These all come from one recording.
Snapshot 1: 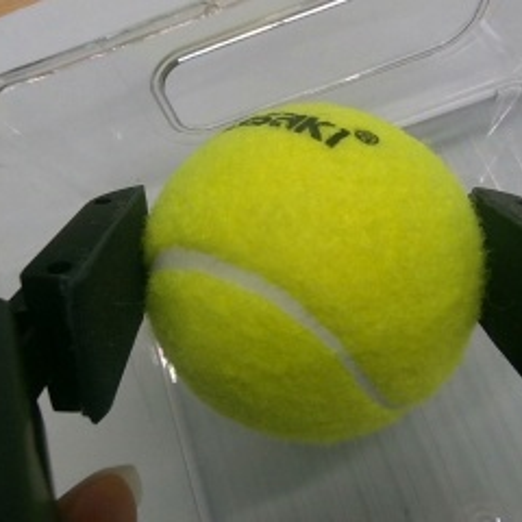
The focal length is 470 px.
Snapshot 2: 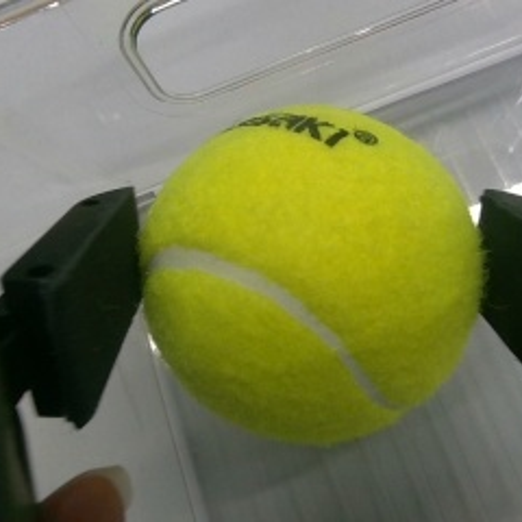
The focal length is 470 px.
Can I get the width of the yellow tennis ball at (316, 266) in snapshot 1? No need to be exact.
about 7 centimetres
